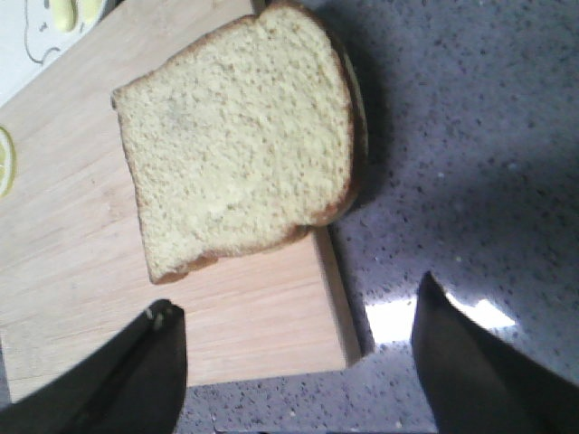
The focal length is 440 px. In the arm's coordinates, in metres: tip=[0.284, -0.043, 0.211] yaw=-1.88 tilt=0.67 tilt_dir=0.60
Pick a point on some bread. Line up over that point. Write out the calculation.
Bread: at (244, 131)
Spot straight below the gripper: (416, 280)
Offset right in the image ≈ -0.070 m
Offset up in the image ≈ 0.072 m
Image right, in the arm's axes = (cos(yaw), sin(yaw)) = (cos(-1.88), sin(-1.88)) = (-0.304, -0.953)
Image up, in the arm's axes = (-sin(yaw), cos(yaw)) = (0.953, -0.304)
Move = offset right · image right + offset up · image up = -0.070 · (-0.304, -0.953) + 0.072 · (0.953, -0.304) = (0.090, 0.045) m
New position = tip + move = (0.284, -0.043) + (0.090, 0.045) = (0.374, 0.002) m
Distance to move = √(0.090² + 0.045²) = 0.101 m
Lined up before the move (within 0.02 m)? 0.101 ≥ 0.02, so no
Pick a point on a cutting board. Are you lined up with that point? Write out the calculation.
Cutting board: at (268, 314)
Spot straight below the gripper: (416, 280)
Offset right in the image ≈ -0.073 m
Offset up in the image ≈ -0.020 m
Image right, in the arm's axes = (cos(yaw), sin(yaw)) = (cos(-1.88), sin(-1.88)) = (-0.304, -0.953)
Image up, in the arm's axes = (-sin(yaw), cos(yaw)) = (0.953, -0.304)
Move = offset right · image right + offset up · image up = -0.073 · (-0.304, -0.953) + (-0.020) · (0.953, -0.304) = (0.003, 0.076) m
New position = tip + move = (0.284, -0.043) + (0.003, 0.076) = (0.287, 0.033) m
Distance to move = √(0.003² + 0.076²) = 0.076 m
Lined up (within 0.02 m)? 0.076 ≥ 0.02, so no
